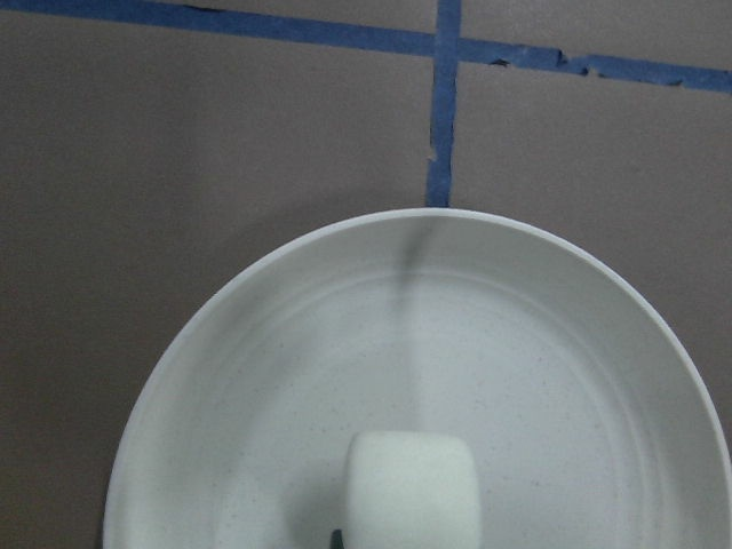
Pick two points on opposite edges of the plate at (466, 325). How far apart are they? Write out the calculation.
Physical size ≈ 17.8 cm
Edges: (150, 379), (700, 379)
Apparent size = 700 - 150 = 550 px
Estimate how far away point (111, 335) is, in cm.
18.7
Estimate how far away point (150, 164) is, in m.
0.196
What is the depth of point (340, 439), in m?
0.186
